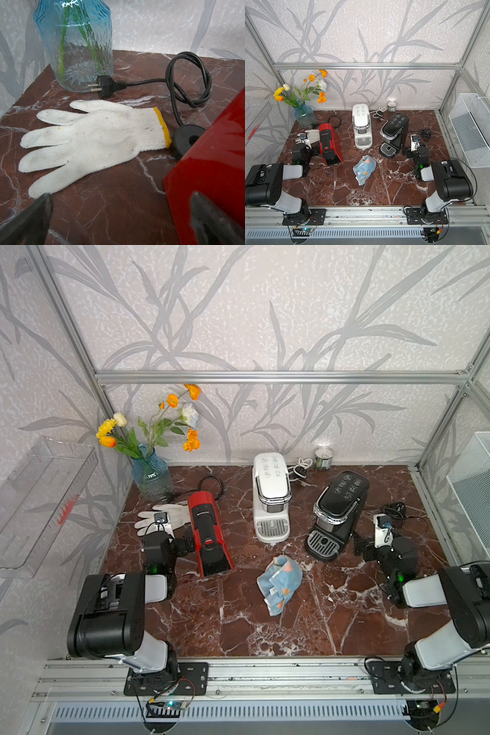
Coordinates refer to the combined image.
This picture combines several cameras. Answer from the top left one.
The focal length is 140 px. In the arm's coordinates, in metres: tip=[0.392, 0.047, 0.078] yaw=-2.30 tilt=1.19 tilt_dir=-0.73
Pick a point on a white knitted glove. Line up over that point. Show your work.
White knitted glove: at (95, 138)
Going straight down, the gripper lands at: (120, 218)
Offset right in the image ≈ -0.036 m
Offset up in the image ≈ 0.090 m
Image right, in the arm's axes = (cos(yaw), sin(yaw)) = (cos(-2.30), sin(-2.30)) = (-0.666, -0.746)
Image up, in the arm's axes = (-sin(yaw), cos(yaw)) = (0.746, -0.666)
Move = offset right * image right + offset up * image up = -0.036 * (-0.666, -0.746) + 0.090 * (0.746, -0.666) = (0.091, -0.033) m
New position = tip + move = (0.392, 0.047) + (0.091, -0.033) = (0.483, 0.014) m
Distance to move = sqrt(0.091^2 + (-0.033)^2) = 0.097 m
Already lined up (within 0.02 m)? 0.097 >= 0.02, so no
